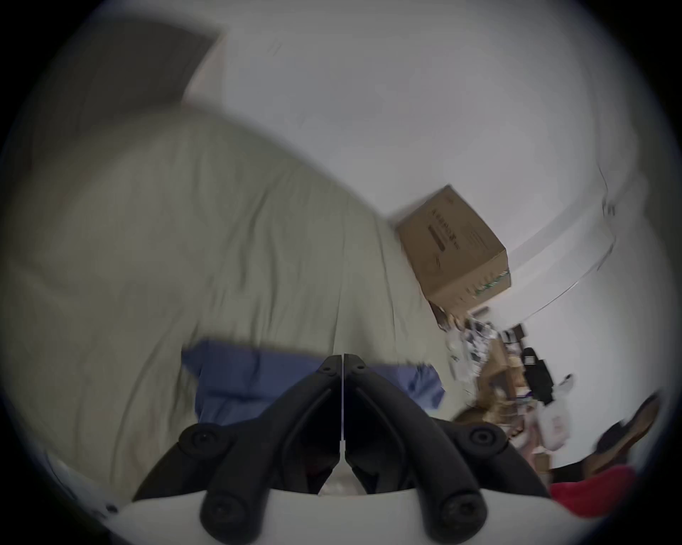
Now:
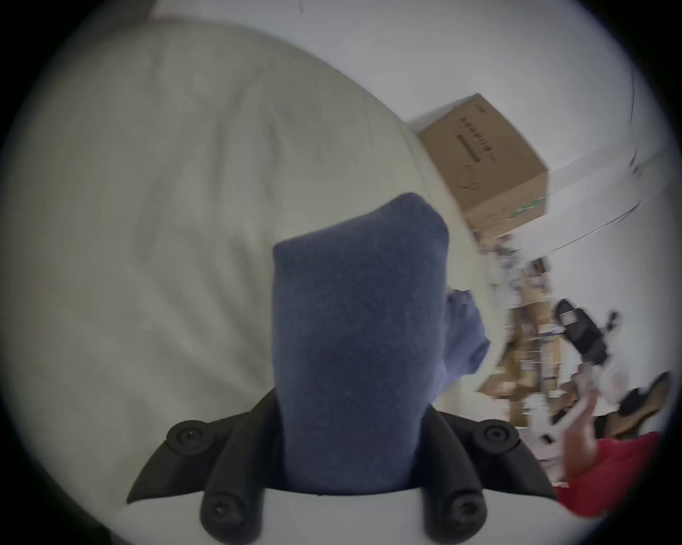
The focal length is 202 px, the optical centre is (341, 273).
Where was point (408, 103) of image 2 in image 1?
[387, 198]
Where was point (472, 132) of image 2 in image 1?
[441, 222]
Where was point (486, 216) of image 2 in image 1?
[451, 297]
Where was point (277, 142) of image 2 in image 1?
[273, 263]
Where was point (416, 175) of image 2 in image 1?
[380, 270]
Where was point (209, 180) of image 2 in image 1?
[236, 289]
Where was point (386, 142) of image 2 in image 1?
[356, 245]
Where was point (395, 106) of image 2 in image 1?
[376, 202]
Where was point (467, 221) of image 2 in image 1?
[429, 302]
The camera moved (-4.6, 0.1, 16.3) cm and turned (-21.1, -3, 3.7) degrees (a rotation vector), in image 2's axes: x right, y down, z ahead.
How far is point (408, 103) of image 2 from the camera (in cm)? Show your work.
Same point in image 1: (387, 198)
Lens distortion: too large to triangulate
Depth ≈ 76.1 cm
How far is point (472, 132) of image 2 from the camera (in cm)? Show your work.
Same point in image 1: (441, 222)
Lens distortion: too large to triangulate
Depth ≈ 72.2 cm
